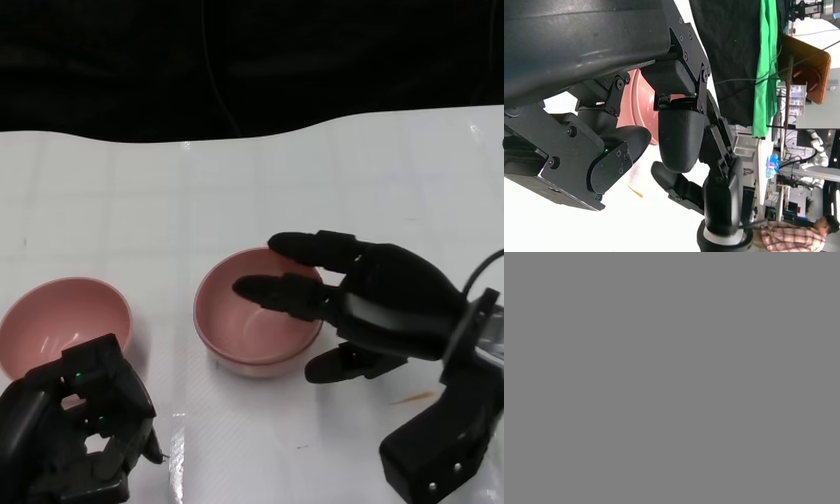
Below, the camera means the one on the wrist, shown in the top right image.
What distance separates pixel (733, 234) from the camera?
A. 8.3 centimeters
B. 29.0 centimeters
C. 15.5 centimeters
B
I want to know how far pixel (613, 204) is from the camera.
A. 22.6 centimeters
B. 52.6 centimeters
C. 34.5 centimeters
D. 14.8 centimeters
C
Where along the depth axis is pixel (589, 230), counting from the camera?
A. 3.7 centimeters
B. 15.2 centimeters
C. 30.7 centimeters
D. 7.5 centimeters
C
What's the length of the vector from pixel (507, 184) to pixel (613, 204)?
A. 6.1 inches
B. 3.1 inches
A
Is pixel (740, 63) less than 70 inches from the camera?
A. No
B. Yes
B
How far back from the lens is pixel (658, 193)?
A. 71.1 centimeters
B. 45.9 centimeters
B
